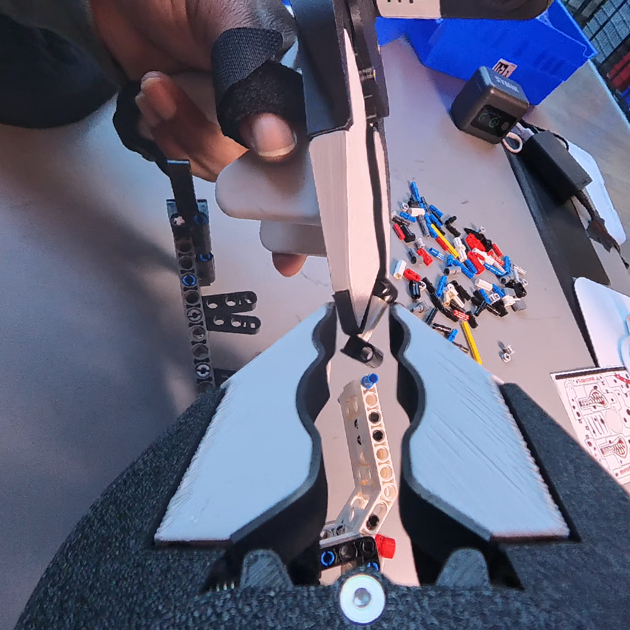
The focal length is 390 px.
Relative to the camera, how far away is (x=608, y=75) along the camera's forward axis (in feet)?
13.49

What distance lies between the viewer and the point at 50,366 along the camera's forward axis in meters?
0.20

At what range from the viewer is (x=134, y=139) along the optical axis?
0.21 m

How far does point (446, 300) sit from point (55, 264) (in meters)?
0.27

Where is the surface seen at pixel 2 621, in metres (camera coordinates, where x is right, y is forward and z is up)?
(-0.114, 0.153, -0.115)

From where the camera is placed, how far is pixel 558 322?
38.1 cm

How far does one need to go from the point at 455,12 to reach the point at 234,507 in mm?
218

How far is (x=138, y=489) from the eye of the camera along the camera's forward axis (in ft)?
0.24

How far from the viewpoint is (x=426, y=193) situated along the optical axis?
15.74 inches

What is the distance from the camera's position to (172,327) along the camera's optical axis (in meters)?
0.23

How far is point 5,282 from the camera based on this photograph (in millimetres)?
217

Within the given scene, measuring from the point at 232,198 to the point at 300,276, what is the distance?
0.437ft

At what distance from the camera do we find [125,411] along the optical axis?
0.20 m

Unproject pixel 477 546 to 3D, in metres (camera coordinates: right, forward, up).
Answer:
(0.027, 0.057, -0.038)

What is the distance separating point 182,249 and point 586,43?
2.389 feet

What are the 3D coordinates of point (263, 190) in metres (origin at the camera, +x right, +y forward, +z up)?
(-0.017, 0.152, 0.044)
